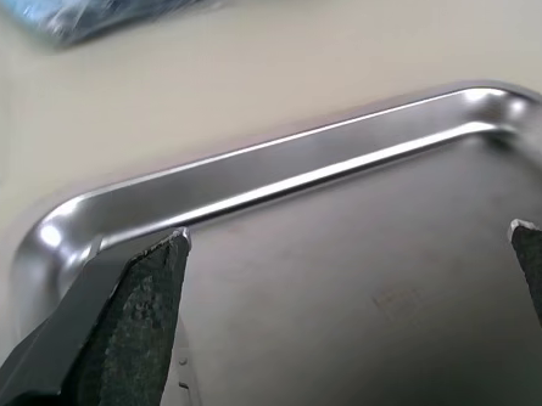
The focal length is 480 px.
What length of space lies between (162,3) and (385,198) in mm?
281

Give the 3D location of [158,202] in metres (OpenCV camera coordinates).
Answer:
(-0.054, 0.000, 0.236)

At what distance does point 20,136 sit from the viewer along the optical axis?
295 millimetres

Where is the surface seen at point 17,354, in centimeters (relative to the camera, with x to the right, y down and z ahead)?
(-3.3, 2.0, 6.6)

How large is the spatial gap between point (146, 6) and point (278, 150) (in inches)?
9.26

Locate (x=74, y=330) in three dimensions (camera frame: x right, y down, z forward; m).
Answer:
(-0.025, 0.016, 0.063)

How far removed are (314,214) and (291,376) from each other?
0.088 m

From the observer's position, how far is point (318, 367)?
189 mm

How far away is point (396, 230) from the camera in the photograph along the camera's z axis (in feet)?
0.787

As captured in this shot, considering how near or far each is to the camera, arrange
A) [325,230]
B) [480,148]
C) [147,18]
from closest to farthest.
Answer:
[325,230], [480,148], [147,18]

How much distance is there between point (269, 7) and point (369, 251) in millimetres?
291

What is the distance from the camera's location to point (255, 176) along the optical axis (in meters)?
0.253

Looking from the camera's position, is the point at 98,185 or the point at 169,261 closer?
the point at 169,261

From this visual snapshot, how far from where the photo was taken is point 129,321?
73mm

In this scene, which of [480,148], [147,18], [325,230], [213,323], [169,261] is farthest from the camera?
[147,18]

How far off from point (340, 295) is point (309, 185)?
71mm

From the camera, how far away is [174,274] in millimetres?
95

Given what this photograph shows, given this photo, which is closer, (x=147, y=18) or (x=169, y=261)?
(x=169, y=261)

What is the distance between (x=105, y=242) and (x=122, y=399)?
167mm

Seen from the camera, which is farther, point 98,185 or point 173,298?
point 98,185

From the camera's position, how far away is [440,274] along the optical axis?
21.9cm

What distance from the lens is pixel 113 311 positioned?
0.223 feet

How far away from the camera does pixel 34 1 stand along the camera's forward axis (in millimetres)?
405
